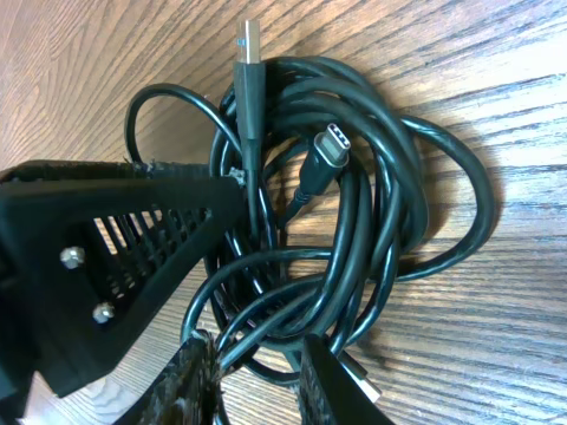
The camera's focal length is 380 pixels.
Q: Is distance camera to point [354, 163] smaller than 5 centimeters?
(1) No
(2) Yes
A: 1
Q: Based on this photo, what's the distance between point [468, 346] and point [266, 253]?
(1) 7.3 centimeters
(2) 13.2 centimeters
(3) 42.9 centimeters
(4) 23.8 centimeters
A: 1
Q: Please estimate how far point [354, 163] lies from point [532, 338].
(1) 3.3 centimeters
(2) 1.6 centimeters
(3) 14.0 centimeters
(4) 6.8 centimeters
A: 4
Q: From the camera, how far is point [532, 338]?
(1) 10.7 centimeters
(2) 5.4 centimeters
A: 1
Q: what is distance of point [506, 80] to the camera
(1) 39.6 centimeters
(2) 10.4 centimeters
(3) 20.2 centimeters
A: 2
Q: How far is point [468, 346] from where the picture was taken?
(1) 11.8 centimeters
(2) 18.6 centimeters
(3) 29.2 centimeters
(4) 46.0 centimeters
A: 1
